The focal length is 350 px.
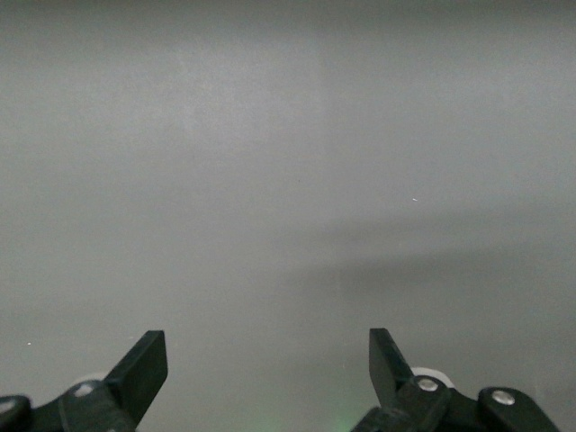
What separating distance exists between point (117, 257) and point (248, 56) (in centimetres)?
39.5

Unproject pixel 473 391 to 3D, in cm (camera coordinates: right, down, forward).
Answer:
(34.0, 32.0, 64.3)

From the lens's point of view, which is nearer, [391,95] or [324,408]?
[391,95]

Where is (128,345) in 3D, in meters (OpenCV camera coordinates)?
(-0.293, 0.225, 0.623)

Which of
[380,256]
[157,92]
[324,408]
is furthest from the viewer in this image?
[324,408]

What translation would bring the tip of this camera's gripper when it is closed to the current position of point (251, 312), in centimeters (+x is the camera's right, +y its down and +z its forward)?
(-5.8, 10.0, 44.6)

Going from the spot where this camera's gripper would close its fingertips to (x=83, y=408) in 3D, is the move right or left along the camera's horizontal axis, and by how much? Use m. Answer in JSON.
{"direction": "left", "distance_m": 0.048}

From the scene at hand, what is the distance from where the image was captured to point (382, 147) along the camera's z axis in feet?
1.822

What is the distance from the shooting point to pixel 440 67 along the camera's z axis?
0.531 meters

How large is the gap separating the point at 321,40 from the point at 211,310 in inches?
18.78

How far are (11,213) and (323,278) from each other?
53.4 cm

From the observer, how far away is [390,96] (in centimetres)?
54.0

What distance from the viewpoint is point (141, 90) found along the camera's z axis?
538 mm

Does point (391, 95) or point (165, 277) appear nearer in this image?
point (391, 95)

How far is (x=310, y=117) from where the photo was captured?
54.6 cm

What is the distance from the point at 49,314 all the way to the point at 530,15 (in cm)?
92.0

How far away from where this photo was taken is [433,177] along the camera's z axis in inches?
22.25

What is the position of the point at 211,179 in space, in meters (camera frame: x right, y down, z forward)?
(-0.128, -0.065, 0.565)

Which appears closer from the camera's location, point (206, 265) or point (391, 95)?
point (391, 95)

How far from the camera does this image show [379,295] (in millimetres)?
605

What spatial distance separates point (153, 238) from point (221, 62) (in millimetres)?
303

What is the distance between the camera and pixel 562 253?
0.591m

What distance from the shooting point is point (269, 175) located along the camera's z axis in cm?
56.4

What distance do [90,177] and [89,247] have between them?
4.64 inches

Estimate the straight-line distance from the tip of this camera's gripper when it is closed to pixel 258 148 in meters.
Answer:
0.431

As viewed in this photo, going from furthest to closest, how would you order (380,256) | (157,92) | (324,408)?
(324,408) → (380,256) → (157,92)

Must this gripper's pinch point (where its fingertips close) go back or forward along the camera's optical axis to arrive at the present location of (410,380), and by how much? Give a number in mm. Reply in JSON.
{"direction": "back", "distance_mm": 55}
